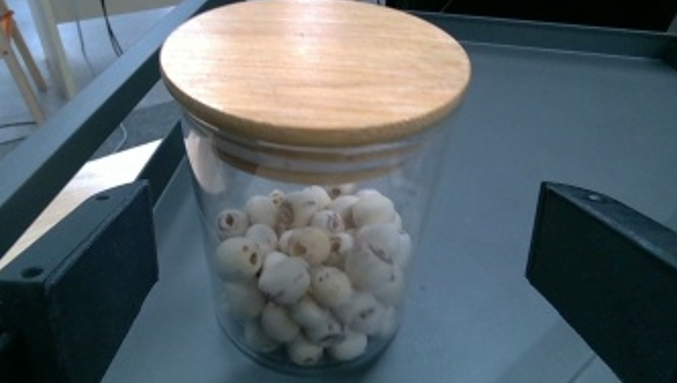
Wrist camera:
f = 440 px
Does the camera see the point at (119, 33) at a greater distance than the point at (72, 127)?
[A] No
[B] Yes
B
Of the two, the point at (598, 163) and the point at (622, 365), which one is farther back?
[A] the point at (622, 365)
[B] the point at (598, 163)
B
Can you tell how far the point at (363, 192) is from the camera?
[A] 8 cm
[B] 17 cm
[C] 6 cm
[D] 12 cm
A
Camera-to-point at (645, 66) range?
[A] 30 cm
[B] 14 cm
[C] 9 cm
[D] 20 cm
A
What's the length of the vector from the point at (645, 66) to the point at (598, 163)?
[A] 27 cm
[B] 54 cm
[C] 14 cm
C
